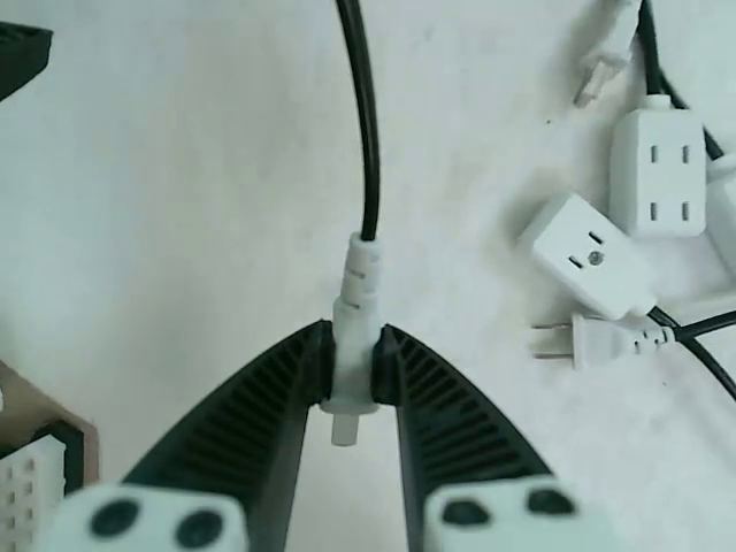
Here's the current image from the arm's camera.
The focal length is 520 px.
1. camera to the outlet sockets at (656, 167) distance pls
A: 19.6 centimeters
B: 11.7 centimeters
A: 19.6 centimeters
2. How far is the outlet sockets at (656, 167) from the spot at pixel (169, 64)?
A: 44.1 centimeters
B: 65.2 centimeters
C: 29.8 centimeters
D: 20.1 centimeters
D: 20.1 centimeters
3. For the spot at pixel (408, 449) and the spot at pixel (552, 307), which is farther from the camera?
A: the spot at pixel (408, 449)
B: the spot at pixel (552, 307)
B: the spot at pixel (552, 307)
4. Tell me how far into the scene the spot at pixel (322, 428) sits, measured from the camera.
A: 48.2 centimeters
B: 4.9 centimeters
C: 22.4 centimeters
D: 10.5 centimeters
C: 22.4 centimeters
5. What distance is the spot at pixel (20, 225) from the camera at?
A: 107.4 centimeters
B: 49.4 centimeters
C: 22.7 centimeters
C: 22.7 centimeters
